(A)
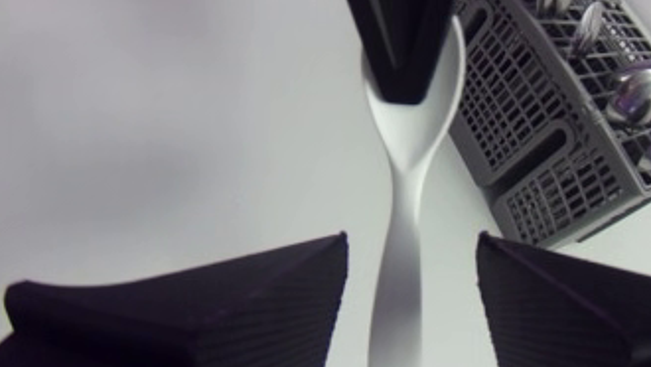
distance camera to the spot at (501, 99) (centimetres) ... 28
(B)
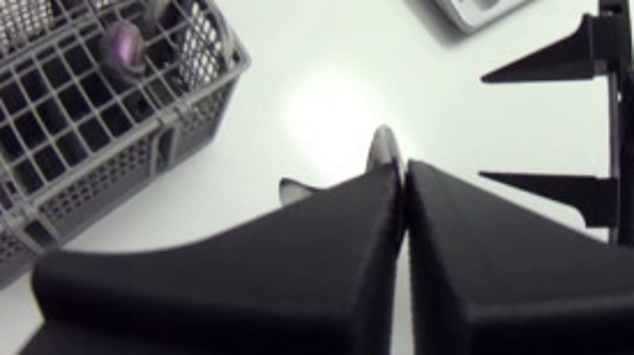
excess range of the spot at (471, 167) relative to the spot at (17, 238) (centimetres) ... 21
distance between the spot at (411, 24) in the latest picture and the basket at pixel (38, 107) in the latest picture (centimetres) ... 37
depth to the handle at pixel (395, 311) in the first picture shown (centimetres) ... 12
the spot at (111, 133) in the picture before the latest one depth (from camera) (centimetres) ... 26
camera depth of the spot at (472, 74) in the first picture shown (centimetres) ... 30
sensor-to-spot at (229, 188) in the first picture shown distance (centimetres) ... 27
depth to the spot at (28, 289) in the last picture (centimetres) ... 32
